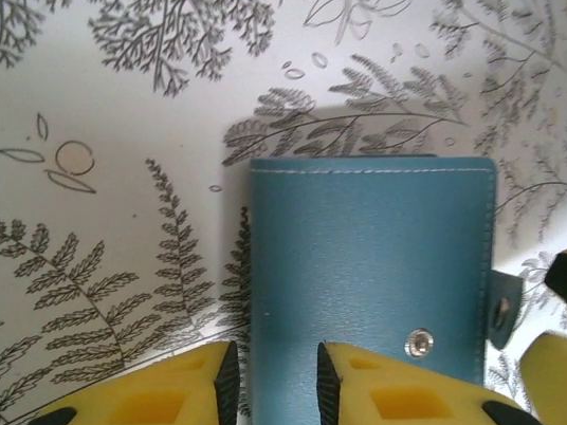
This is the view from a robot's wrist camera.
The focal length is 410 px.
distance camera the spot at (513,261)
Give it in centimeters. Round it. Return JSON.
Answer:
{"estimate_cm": 21}
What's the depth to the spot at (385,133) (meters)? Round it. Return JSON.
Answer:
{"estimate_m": 0.14}
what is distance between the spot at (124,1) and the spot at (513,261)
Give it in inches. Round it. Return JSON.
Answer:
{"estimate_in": 8}
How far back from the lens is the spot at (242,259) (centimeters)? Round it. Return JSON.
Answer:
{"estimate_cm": 11}
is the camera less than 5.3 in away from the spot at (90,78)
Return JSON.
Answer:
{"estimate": true}
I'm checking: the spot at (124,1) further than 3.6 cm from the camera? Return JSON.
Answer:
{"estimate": true}
